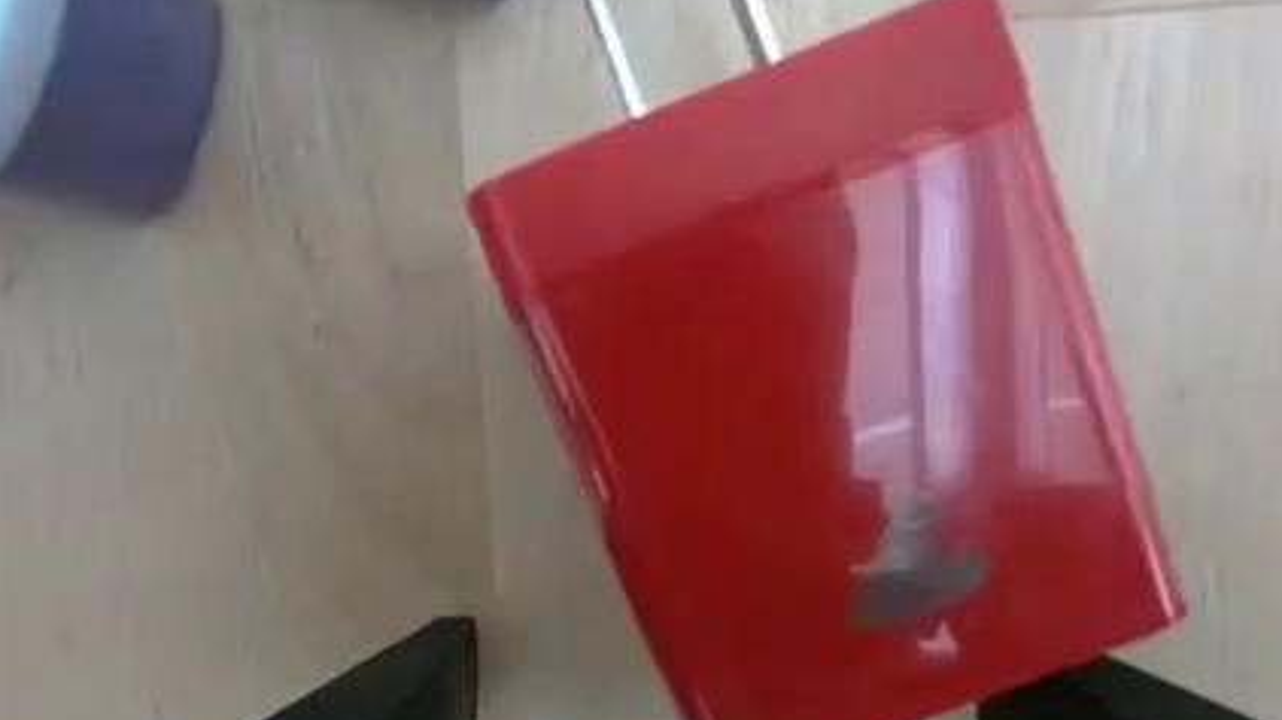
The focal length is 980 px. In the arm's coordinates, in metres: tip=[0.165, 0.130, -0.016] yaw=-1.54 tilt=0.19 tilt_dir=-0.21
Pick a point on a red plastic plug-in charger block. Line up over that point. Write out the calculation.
Red plastic plug-in charger block: at (824, 420)
Spot straight below the gripper: (724, 651)
Gap right in the image ≈ 0.001 m
Gap up in the image ≈ 0.030 m
Image right, in the arm's axes = (cos(yaw), sin(yaw)) = (cos(-1.54), sin(-1.54)) = (0.031, -1.000)
Image up, in the arm's axes = (-sin(yaw), cos(yaw)) = (1.000, 0.031)
Move = gap right × image right + gap up × image up = 0.001 × (0.031, -1.000) + 0.030 × (1.000, 0.031) = (0.030, 0.000) m
Target = tip + move = (0.165, 0.130) + (0.030, 0.000) = (0.195, 0.130) m
Distance to move = √(0.030² + 0.000²) = 0.030 m
Lined up before the move (within 0.02 m)? 0.030 ≥ 0.02, so no
